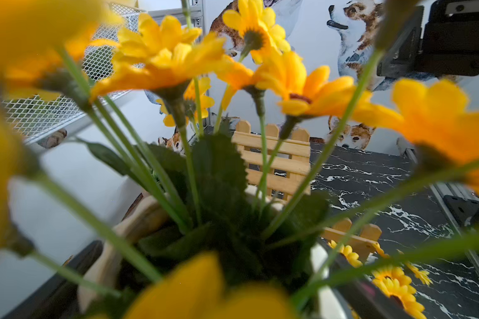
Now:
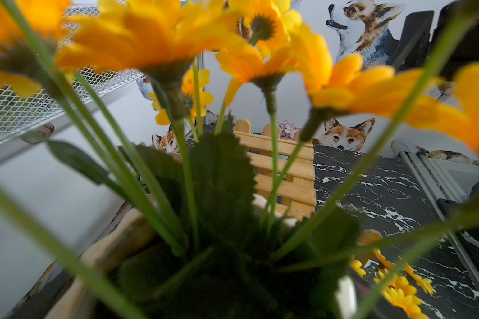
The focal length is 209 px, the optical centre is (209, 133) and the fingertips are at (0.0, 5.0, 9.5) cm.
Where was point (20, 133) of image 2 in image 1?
[39, 138]
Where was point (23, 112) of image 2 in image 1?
[42, 118]
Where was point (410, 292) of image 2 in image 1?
[405, 281]
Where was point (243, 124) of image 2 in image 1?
[243, 125]
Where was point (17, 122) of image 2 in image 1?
[36, 128]
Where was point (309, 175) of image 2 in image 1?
[305, 171]
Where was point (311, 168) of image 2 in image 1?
[307, 164]
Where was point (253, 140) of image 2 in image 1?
[252, 140]
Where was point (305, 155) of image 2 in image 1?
[301, 153]
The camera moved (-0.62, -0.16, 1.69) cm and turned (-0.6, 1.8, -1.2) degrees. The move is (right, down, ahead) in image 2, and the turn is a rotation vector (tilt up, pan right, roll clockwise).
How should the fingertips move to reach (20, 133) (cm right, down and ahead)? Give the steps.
Match in image 1: (39, 138)
Lens distortion: small
Corrected for the turn = (39, 138) rotated by (0.6, -1.8, 1.2) degrees = (28, 132)
Parallax in x = 28 - 20 = 8 px, too small to triangulate
Estimated depth: about 21.1 cm
Right of the camera = (x - centre x) * depth / focal length = (20 - 209) * 21.1 / 209 = -19.1 cm
Down from the camera = (y - centre y) * depth / focal length = (133 - 133) * 21.1 / 209 = 0.0 cm
Offset = (right, down, depth) - fingertips = (-19.1, 0.0, 21.1) - (0.0, 5.0, 9.5) = (-19.1, -5.0, 11.6) cm
Would closing now pinch that exact spot? no
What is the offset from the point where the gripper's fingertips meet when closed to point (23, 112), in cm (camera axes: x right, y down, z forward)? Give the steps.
Match in image 1: (42, 118)
Lens distortion: small
Corrected for the turn = (42, 118) rotated by (0.6, -1.8, 1.2) degrees = (31, 112)
Parallax in x = 31 - 23 = 8 px, too small to triangulate
Estimated depth: about 21.1 cm
Right of the camera = (x - centre x) * depth / focal length = (23 - 209) * 21.1 / 209 = -18.8 cm
Down from the camera = (y - centre y) * depth / focal length = (112 - 133) * 21.1 / 209 = -2.1 cm
Offset = (right, down, depth) - fingertips = (-18.8, -2.1, 21.1) - (0.0, 5.0, 9.5) = (-18.8, -7.1, 11.6) cm
Would closing now pinch that exact spot? no
